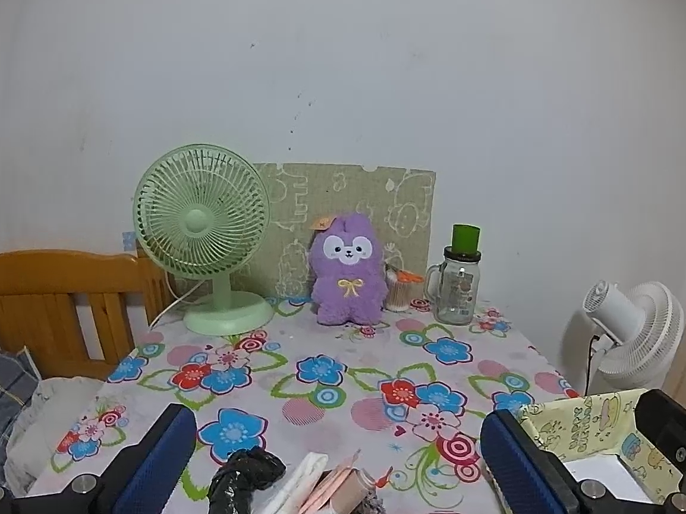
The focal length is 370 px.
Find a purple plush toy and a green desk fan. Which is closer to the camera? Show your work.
Purple plush toy: at (349, 270), depth ≈ 66.0 cm
Green desk fan: at (206, 234), depth ≈ 50.9 cm
Comparison: 50.9 < 66.0
Answer: green desk fan
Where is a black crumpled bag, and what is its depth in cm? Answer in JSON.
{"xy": [239, 488], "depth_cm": 29.1}
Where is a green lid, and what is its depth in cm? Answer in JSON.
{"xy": [465, 240], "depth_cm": 63.5}
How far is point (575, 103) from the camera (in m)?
0.643
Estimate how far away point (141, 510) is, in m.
0.069
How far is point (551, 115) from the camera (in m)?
0.659
